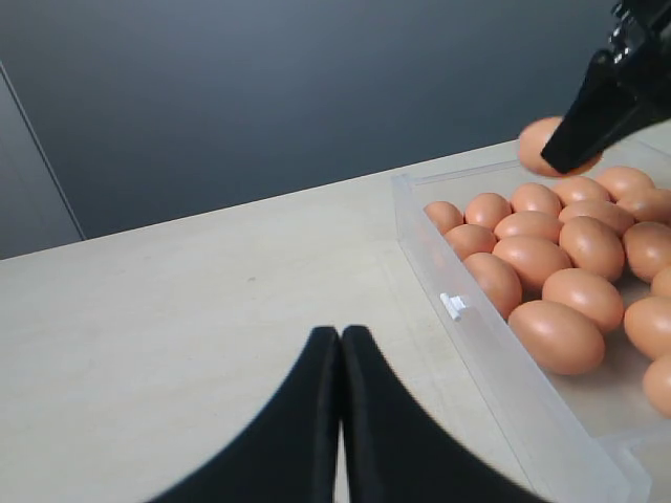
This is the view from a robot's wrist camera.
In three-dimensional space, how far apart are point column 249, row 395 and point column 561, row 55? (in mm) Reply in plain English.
approx 970 millimetres
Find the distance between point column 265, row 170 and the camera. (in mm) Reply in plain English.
I'd say 1055 millimetres.
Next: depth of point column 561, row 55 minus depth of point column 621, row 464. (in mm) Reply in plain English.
by 846 millimetres
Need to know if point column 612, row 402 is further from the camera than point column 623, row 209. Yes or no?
No.
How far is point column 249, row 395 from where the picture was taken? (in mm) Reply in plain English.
I'd estimate 349 millimetres.
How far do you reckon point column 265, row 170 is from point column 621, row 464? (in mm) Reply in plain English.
approx 922 millimetres
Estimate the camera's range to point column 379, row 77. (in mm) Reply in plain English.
It's roughly 996 millimetres from the lens.
